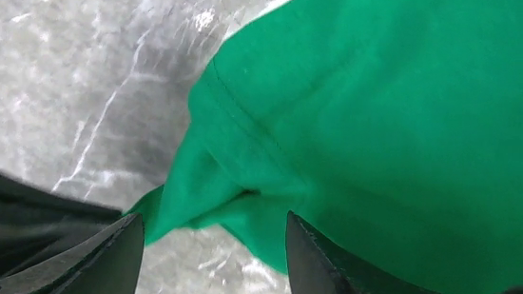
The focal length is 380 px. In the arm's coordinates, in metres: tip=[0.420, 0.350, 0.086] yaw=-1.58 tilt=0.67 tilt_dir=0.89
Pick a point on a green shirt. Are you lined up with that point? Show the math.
Green shirt: pixel (371, 119)
Where the gripper would land if it went straight down: (265, 175)
Error right in the picture: about 0.043 m
Error up in the picture: about 0.033 m
Picture right, in the arm's axes = (cos(yaw), sin(yaw)) = (cos(-1.58), sin(-1.58)) = (-0.009, -1.000)
Picture up, in the arm's axes = (-sin(yaw), cos(yaw)) = (1.000, -0.009)
Move = error right * picture right + error up * picture up = 0.043 * (-0.009, -1.000) + 0.033 * (1.000, -0.009) = (0.033, -0.043) m
Goal = tip + move = (0.420, 0.350) + (0.033, -0.043) = (0.453, 0.307) m
Distance to move = sqrt(0.033^2 + (-0.043)^2) = 0.054 m
Lined up (within 0.02 m)? 0.054 >= 0.02, so no
